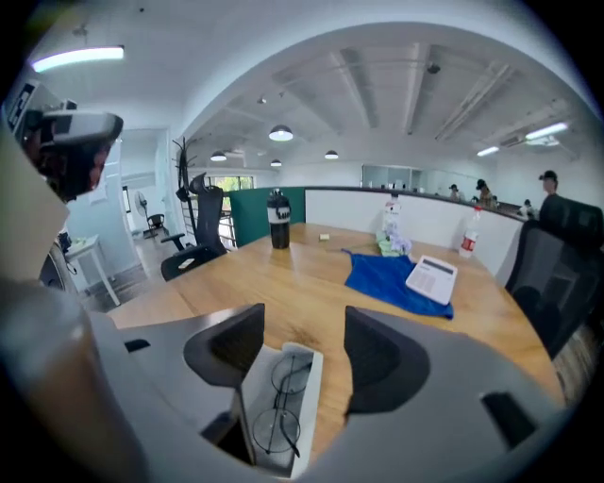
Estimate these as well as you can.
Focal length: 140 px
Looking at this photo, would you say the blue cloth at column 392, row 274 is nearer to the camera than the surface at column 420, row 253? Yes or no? yes
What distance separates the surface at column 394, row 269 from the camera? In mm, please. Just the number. 355
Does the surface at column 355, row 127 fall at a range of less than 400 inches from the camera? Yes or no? yes
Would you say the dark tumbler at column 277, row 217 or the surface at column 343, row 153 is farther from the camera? surface at column 343, row 153
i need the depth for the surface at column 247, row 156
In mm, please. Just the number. 4633
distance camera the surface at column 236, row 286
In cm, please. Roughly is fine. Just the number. 34
